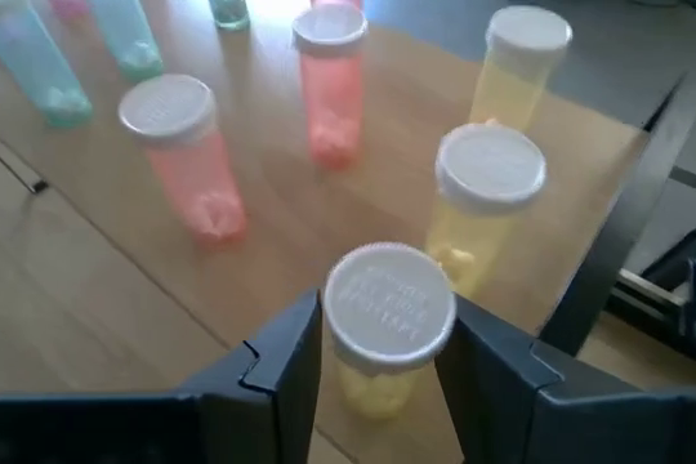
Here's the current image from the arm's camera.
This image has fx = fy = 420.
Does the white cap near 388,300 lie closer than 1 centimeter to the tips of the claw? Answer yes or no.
No.
